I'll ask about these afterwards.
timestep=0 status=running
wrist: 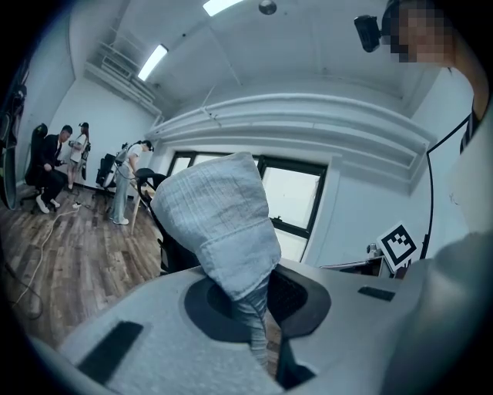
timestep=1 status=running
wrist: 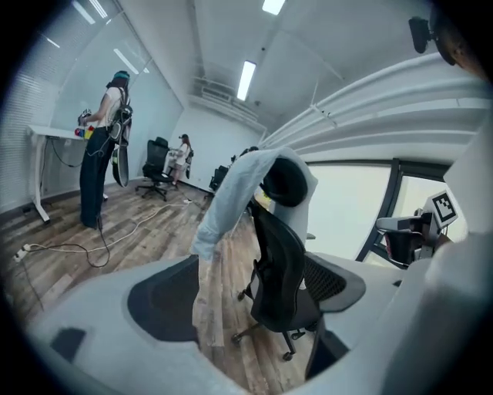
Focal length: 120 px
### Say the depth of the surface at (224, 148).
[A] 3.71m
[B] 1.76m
[A] 3.71m

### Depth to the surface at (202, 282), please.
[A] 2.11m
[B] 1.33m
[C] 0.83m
[C] 0.83m

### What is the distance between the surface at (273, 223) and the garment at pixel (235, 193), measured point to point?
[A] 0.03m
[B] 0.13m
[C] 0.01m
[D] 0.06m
[B] 0.13m

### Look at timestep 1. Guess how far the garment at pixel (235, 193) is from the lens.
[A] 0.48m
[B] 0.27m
[B] 0.27m

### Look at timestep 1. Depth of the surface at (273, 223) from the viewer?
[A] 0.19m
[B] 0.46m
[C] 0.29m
[C] 0.29m

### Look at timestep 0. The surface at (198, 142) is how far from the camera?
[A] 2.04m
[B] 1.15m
[A] 2.04m

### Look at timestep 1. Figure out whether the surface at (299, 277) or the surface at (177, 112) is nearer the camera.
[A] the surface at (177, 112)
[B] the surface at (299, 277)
[B] the surface at (299, 277)

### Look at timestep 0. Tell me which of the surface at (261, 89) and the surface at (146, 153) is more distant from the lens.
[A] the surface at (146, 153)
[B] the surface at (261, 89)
[A] the surface at (146, 153)

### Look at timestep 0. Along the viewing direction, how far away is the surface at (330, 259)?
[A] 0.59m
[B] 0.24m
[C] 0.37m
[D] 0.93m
[D] 0.93m

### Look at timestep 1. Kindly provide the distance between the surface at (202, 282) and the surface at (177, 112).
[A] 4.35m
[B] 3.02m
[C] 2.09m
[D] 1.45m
[A] 4.35m

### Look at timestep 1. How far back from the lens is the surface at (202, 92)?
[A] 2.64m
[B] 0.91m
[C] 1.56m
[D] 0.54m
[A] 2.64m

